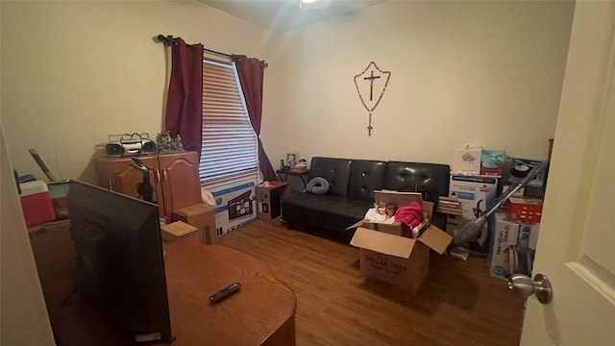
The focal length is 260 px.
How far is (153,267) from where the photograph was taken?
62cm

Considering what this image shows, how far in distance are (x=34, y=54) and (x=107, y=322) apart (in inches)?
87.0

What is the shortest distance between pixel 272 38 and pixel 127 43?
77.3 inches

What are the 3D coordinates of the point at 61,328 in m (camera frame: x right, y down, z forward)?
(-0.75, 0.48, 0.78)

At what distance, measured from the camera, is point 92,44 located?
7.04ft

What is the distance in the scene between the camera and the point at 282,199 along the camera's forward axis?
3719mm

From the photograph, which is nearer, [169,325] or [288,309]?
[169,325]

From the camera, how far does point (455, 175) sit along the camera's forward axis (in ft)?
8.45

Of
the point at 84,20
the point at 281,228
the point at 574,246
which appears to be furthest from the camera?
the point at 281,228

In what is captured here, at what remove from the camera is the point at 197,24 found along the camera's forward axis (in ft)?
9.39

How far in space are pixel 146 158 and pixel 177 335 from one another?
1.91m

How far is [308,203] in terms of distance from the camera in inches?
120

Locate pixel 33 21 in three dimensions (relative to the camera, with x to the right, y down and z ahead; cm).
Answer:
(-200, -110, 186)

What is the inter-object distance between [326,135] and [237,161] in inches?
50.9

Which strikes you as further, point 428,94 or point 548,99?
point 428,94

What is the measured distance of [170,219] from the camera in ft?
8.05

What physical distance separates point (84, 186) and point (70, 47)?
1.98m

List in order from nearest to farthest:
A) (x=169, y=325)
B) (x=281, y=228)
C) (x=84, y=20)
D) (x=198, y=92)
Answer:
1. (x=169, y=325)
2. (x=84, y=20)
3. (x=198, y=92)
4. (x=281, y=228)

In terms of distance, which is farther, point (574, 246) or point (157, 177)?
point (157, 177)

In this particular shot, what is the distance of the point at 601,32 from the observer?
0.47 m

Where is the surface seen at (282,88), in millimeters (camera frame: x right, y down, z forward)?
(-390, -1289, 3910)

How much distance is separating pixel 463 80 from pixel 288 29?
8.00ft

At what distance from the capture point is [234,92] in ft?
11.0
